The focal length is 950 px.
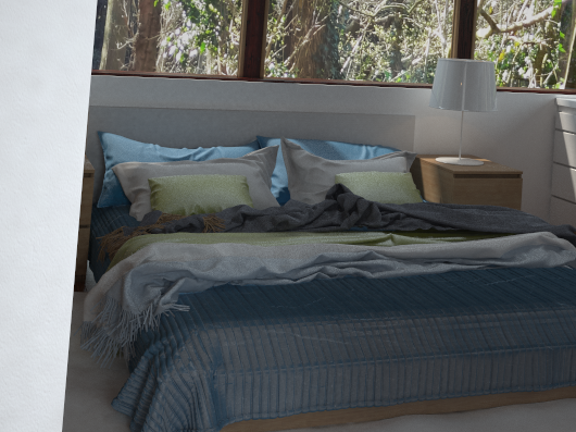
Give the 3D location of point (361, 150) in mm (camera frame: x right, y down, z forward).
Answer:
(410, -358, 5418)

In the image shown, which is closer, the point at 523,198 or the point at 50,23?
the point at 50,23

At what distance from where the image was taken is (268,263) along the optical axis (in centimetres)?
369

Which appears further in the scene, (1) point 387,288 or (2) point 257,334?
(1) point 387,288

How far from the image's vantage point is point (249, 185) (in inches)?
189

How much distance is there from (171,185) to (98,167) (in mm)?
760

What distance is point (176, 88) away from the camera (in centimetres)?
524

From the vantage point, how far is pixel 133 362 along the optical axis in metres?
3.42

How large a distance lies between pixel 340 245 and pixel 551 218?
2.65 metres

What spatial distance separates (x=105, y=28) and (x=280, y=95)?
1028mm

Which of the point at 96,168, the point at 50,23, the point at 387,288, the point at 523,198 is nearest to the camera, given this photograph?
the point at 50,23

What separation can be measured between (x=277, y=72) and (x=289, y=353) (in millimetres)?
2680

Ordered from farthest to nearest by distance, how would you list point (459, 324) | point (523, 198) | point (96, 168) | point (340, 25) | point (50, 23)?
point (523, 198) → point (340, 25) → point (96, 168) → point (459, 324) → point (50, 23)

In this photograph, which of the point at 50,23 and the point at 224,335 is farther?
the point at 224,335

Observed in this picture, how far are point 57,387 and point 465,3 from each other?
549cm

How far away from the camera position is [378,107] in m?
5.60

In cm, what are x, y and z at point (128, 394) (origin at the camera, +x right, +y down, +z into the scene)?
(-47, 51, 314)

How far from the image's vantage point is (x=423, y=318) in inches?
132

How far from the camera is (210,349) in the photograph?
3079mm

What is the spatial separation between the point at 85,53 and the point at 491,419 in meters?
2.92

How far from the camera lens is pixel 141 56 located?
5.28 m

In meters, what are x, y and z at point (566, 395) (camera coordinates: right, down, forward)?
(0.97, 0.61, 3.45)

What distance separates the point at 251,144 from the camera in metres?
5.30
